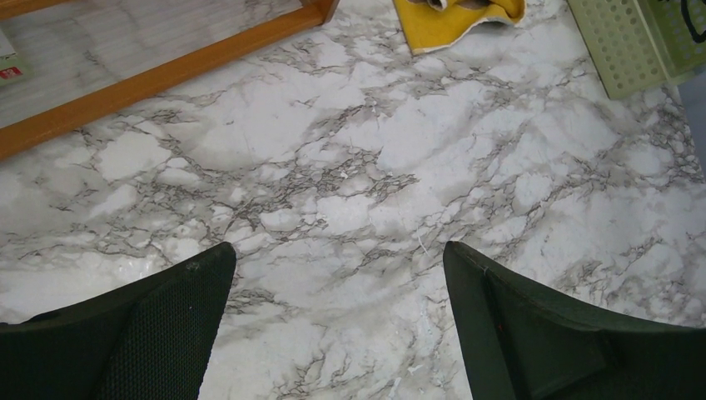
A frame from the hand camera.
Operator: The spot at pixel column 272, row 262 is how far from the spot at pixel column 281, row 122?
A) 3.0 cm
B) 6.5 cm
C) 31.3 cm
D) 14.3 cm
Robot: D
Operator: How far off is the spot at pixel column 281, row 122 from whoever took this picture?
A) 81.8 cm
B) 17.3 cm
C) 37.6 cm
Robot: C
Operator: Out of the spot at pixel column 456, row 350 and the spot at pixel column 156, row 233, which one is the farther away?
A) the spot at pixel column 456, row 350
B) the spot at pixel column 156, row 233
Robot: A
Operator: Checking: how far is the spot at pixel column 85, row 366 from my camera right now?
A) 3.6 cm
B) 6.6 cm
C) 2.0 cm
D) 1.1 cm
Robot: B
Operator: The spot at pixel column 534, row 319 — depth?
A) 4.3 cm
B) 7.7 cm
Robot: B
